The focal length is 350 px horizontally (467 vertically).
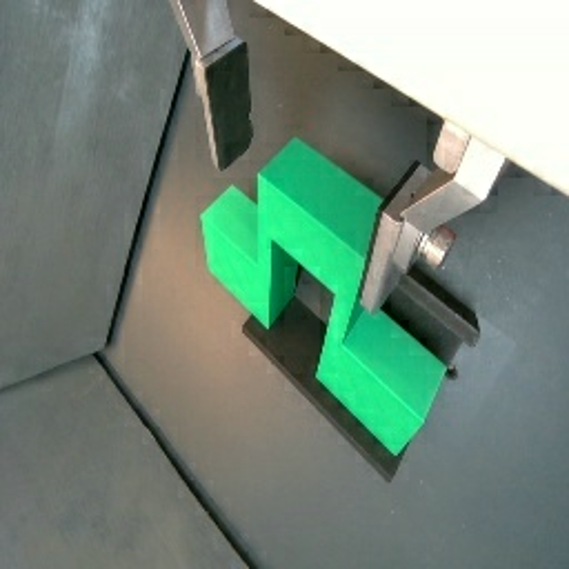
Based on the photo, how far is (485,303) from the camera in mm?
207

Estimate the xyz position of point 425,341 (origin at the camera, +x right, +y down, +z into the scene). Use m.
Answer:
(0.093, 0.027, 0.219)

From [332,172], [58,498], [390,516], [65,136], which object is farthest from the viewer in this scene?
[58,498]

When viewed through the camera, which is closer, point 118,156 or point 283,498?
point 283,498

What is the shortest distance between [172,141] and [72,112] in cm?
8.1

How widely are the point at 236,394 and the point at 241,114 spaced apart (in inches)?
7.57

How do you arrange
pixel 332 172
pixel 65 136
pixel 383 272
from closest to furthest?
pixel 383 272 < pixel 332 172 < pixel 65 136

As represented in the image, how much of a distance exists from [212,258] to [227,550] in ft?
0.641

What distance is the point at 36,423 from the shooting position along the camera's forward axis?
1.131 ft

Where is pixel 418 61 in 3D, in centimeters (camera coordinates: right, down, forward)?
(2.5, -3.0, 6.1)

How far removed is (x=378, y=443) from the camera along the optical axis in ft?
0.694

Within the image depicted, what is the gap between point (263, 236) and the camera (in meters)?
0.190

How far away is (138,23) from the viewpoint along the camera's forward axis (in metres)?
0.273

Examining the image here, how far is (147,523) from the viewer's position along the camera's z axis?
30.9cm

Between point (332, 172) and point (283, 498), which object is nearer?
point (332, 172)

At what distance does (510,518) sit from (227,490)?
0.214 meters

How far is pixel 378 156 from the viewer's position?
0.230 metres

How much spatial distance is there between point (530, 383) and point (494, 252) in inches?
2.38

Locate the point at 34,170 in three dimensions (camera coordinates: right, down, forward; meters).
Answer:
(-0.209, -0.073, 0.294)

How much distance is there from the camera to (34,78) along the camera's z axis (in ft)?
0.895

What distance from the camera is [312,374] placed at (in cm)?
23.0

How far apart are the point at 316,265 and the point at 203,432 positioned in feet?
0.669

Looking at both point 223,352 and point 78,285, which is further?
point 78,285
